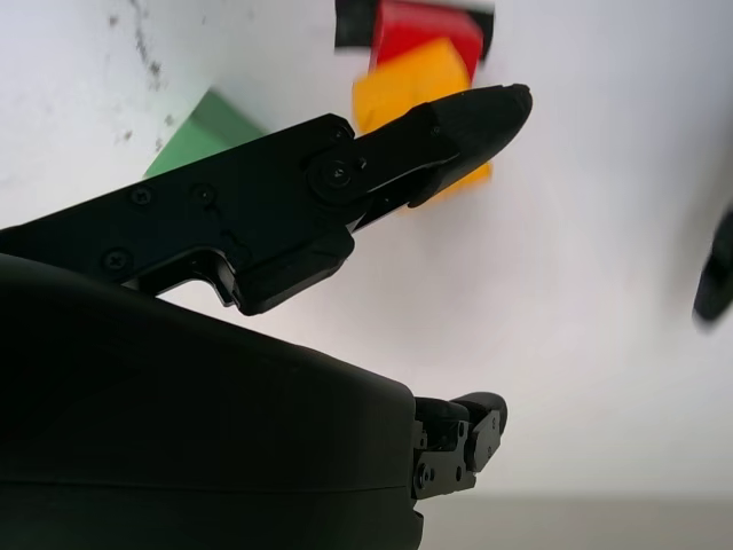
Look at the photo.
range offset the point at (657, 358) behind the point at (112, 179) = 6.1 inches
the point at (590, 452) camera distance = 22.9 inches
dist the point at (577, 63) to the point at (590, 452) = 19.8 inches
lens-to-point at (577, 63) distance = 10.3 inches
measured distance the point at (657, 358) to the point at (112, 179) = 20.1 inches
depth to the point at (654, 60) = 10.3 inches
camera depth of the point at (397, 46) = 8.1 inches
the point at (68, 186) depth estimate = 11.9 inches
